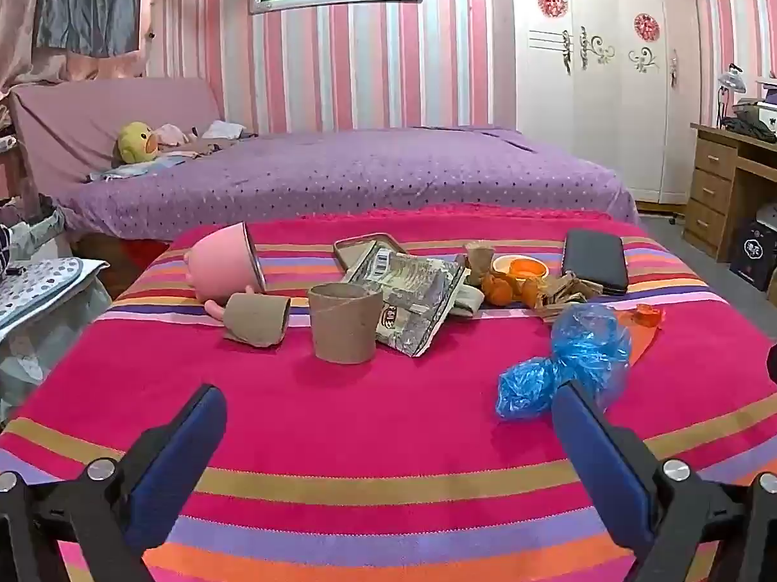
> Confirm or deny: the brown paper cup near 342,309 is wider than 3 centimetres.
Yes
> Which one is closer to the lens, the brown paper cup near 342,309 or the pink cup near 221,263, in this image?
It looks like the brown paper cup is nearer.
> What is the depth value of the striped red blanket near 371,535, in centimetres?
Roughly 17.0 centimetres.
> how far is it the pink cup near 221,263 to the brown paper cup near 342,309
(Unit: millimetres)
Around 151 millimetres, point to point.
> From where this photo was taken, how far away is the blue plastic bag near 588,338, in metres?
Estimated at 0.222 metres.
